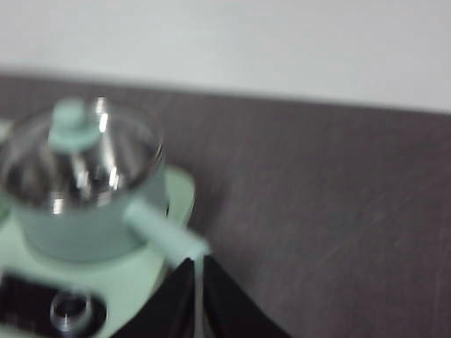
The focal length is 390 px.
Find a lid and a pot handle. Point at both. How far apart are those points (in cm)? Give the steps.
Lid: at (76, 155), depth ≈ 34.9 cm
Pot handle: at (176, 242), depth ≈ 31.6 cm
Gap in the image plane ≈ 11.6 cm
Depth gap = 34.9 − 31.6 = 3.3 cm
Straight-line distance = √(gap in the image plane² + depth gap²) = √(11.6² + 3.3²) = 12.1 cm
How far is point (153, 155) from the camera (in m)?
0.360
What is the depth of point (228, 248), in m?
0.464
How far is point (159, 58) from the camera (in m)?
0.765
